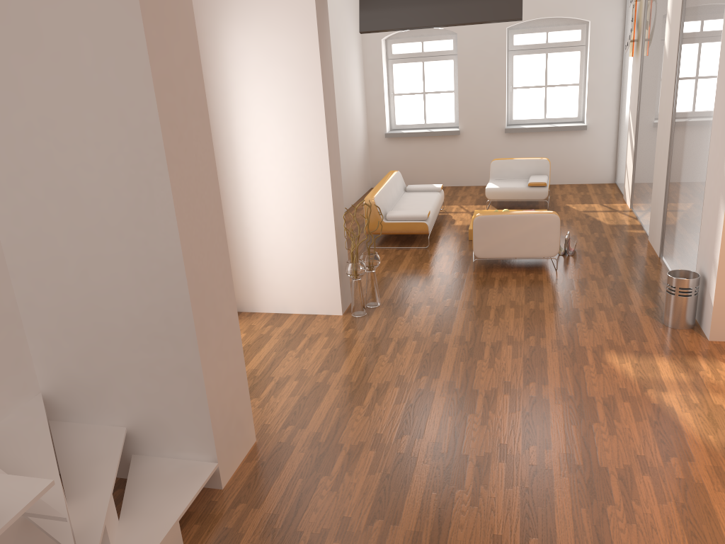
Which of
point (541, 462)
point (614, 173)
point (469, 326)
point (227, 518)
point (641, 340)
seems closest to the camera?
point (227, 518)

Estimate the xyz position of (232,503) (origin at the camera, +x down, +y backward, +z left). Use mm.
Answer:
(1322, -3591, 743)

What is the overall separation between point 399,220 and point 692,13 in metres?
3.78

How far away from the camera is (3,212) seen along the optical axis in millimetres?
3426

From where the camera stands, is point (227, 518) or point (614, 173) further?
point (614, 173)

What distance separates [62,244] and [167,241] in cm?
64

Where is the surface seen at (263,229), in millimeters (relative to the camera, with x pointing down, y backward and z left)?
(-408, -5982, 948)

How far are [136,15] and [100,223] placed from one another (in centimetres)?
107

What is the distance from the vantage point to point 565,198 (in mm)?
9923

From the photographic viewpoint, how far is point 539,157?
980cm

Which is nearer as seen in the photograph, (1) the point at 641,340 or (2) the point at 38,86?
(2) the point at 38,86

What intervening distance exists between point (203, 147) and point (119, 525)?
2.02m

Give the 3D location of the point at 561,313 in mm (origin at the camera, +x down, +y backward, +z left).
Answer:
(380, -5767, -1830)

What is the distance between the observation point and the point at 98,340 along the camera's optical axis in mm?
3566

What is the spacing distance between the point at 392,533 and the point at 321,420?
1.20 metres

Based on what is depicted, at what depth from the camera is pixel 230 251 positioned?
615 cm

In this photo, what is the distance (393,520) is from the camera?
3.37 metres

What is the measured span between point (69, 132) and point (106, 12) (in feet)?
2.08

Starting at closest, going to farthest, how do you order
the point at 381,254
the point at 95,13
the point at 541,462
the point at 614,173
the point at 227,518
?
the point at 95,13
the point at 227,518
the point at 541,462
the point at 381,254
the point at 614,173

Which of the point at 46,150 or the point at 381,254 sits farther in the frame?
the point at 381,254

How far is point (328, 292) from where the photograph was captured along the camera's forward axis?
604cm

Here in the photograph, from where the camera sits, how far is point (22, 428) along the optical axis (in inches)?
135

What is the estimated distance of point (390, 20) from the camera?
543 centimetres
